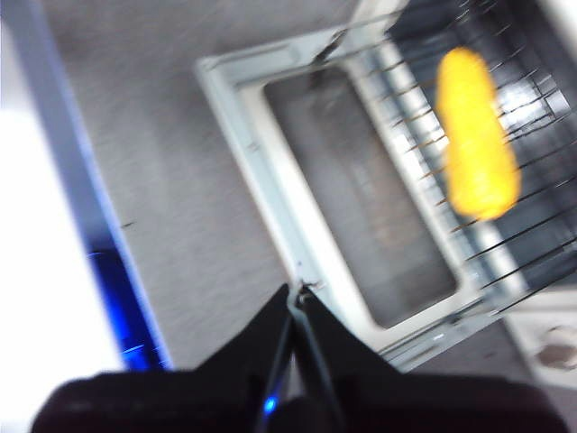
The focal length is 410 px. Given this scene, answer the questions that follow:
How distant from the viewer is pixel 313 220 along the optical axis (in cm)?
31.5

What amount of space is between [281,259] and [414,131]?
0.16m

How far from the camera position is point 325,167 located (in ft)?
1.22

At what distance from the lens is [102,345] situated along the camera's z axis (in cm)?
30.0

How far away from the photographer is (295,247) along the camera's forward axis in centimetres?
30.5

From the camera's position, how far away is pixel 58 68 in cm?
33.9

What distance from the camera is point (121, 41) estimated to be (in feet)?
1.17

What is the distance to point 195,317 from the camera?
12.51 inches

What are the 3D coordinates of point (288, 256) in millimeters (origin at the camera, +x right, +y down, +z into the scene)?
(-5, 31, 303)

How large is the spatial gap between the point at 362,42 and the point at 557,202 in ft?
0.78

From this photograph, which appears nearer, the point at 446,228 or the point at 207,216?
the point at 207,216

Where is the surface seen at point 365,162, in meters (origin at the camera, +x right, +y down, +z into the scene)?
(0.066, -0.049, 0.383)

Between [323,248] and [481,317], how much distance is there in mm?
171

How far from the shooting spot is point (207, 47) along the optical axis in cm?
37.3

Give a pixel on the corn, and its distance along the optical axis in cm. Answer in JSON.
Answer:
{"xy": [475, 134], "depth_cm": 28.4}

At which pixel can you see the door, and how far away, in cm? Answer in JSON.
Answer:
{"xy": [271, 179], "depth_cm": 31.5}

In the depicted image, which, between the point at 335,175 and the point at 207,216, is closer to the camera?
the point at 207,216

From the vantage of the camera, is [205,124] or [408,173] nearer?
[205,124]

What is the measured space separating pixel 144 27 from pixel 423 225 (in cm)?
30.9
